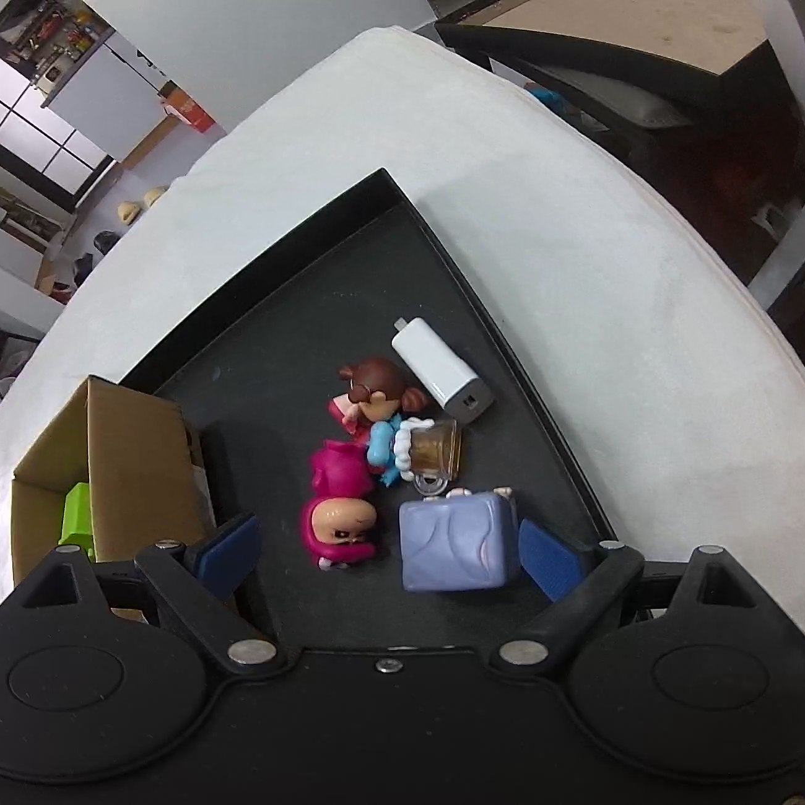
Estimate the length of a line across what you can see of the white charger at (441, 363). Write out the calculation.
Real span ≈ 2.0 cm
Endpoints: (421, 383), (454, 352)
Span in pixels = sqrt((454 - 421)^2 + (383 - 352)^2) = 45 px
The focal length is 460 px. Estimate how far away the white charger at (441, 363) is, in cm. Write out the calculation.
Distance from the camera = focal length * real span / span in pixels = 460 * 2.0 / 45 = 20.4 cm
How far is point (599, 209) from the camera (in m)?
0.217
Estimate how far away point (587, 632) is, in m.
0.061
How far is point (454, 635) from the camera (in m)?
0.190
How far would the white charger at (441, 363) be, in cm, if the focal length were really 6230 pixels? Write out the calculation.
Distance from the camera = focal length * real span / span in pixels = 6230 * 2.0 / 45 = 276.9 cm
